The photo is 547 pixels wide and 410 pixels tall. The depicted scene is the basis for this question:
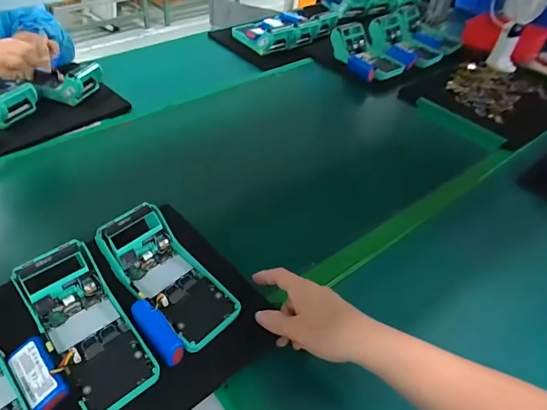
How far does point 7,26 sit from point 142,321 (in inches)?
32.34

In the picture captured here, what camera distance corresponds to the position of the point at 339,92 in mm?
938

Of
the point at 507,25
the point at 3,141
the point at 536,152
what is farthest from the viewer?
the point at 507,25

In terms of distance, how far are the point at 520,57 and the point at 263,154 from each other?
0.698m

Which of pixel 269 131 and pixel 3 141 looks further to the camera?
pixel 269 131

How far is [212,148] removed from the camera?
3.102 ft

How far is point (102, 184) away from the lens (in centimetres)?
97.2

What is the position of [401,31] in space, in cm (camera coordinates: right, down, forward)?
(31.2, -42.8, 101.5)

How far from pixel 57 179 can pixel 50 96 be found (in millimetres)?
273

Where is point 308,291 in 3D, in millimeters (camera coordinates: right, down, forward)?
(34, 88, 407)

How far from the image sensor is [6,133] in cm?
66.5

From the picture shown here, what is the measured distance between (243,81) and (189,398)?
681 mm

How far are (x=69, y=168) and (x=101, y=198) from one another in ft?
0.359

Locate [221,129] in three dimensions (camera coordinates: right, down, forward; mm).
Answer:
(-125, -177, 922)

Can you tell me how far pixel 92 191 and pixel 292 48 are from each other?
633 millimetres

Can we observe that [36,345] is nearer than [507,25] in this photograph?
Yes

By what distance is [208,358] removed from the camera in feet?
1.308

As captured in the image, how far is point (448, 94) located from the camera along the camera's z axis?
2.768 ft

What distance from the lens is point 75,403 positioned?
33.6cm

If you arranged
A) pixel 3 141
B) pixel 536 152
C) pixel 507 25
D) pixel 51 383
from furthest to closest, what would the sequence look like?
pixel 507 25, pixel 536 152, pixel 3 141, pixel 51 383

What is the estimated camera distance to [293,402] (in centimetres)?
39.9

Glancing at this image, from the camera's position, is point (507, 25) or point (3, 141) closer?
point (3, 141)

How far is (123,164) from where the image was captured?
3.144 feet
